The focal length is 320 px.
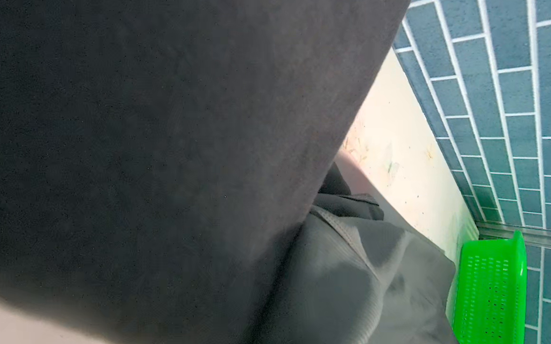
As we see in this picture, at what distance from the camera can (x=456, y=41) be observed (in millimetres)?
363

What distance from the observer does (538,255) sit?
0.742 metres

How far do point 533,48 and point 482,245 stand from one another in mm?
445

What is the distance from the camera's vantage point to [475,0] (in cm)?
30.7

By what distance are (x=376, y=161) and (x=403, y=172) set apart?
88 mm

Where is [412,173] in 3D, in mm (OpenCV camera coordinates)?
(202, 2, 454)

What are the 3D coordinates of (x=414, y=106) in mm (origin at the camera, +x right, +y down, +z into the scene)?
(199, -87, 439)

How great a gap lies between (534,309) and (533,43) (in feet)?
2.159

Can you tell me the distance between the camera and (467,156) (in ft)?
1.943

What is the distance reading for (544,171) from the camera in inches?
21.30

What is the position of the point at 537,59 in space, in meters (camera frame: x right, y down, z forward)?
(0.302, -0.121, 0.344)

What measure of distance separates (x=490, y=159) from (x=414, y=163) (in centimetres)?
23.1

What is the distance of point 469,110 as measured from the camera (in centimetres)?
47.0

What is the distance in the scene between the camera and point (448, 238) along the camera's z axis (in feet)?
2.027

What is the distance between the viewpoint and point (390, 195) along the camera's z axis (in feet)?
1.301

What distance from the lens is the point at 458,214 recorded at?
0.661 m

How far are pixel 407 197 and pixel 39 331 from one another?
0.418m

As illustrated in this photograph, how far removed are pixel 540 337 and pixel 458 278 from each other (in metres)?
0.253
